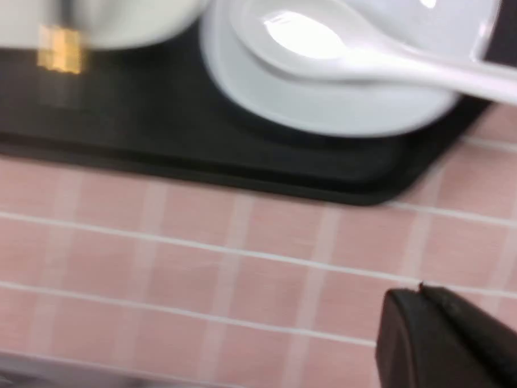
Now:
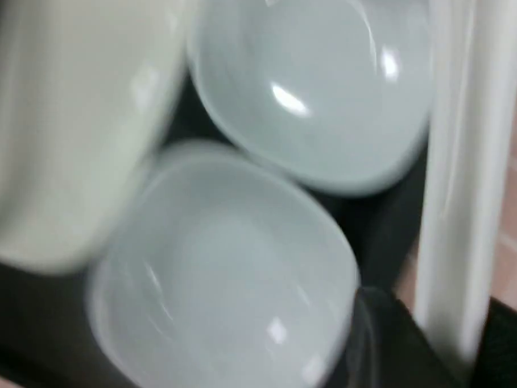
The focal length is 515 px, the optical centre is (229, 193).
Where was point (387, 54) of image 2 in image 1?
out of view
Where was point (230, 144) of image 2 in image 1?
out of view
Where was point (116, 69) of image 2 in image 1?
out of view
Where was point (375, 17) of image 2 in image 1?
out of view
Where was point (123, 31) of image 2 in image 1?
out of view
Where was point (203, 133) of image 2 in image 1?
out of view
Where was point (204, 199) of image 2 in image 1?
out of view
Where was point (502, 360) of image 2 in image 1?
on the gripper
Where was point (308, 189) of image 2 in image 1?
out of view
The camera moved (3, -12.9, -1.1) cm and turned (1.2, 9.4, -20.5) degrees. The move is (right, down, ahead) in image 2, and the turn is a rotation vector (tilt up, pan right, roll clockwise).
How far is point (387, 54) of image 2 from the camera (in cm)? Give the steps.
Match in image 1: out of view, so can't triangulate
Depth by eye ≈ 27.3 cm
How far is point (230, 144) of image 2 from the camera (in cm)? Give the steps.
Match in image 1: out of view, so can't triangulate
Depth by eye ≈ 27.9 cm
